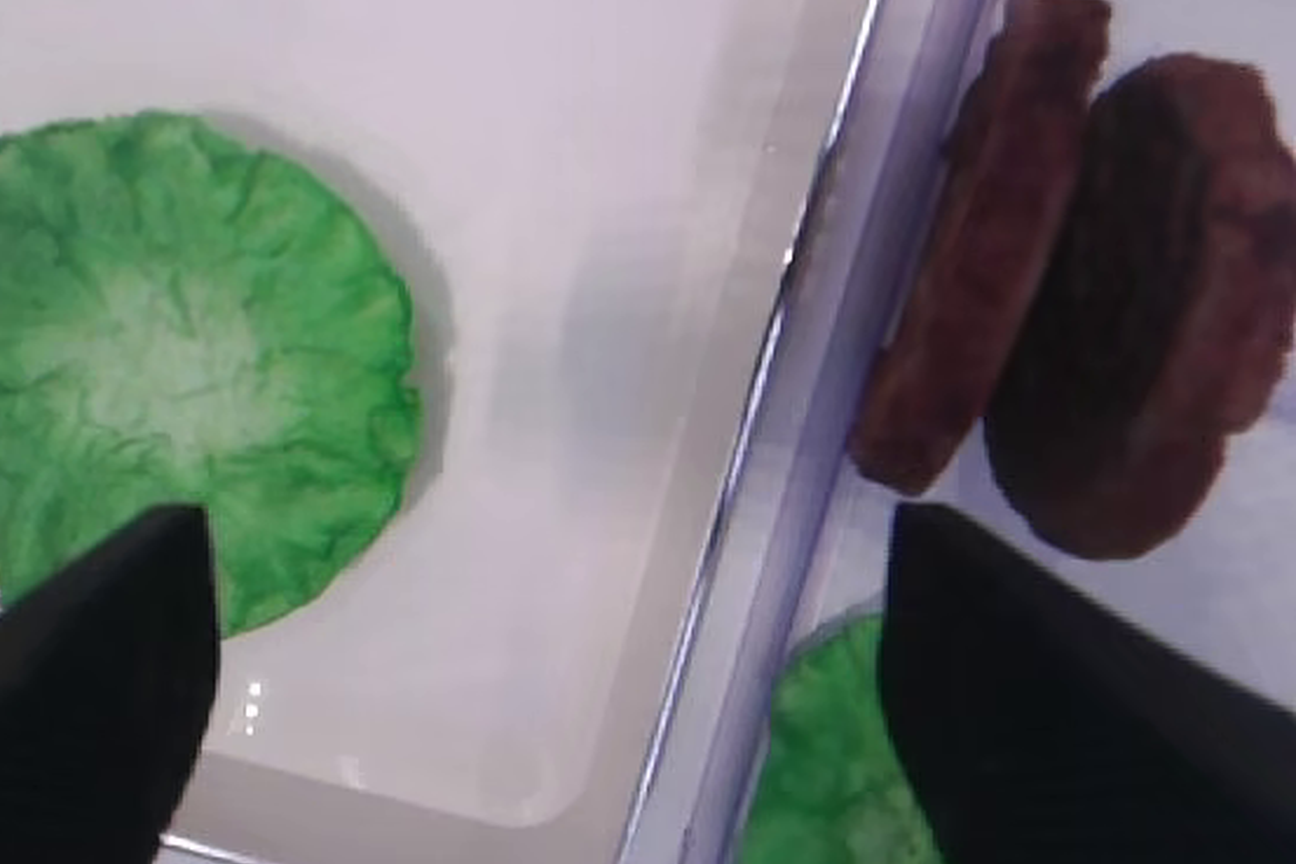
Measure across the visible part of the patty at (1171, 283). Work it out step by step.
Actual size ≈ 8.5 cm
Endpoints: (1078, 555), (1247, 66)
Apparent size = √((1247 - 1078)² + (555 - 66)²) = 517 px
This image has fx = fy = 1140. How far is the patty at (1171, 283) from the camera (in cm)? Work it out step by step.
Depth = focal length × actual size / apparent size = 1140 × 8.5 / 517 = 18.7 cm
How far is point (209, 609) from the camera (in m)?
0.119
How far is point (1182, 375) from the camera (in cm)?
17.1
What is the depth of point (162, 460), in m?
0.260
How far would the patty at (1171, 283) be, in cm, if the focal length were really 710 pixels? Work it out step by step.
Depth = focal length × actual size / apparent size = 710 × 8.5 / 517 = 11.7 cm
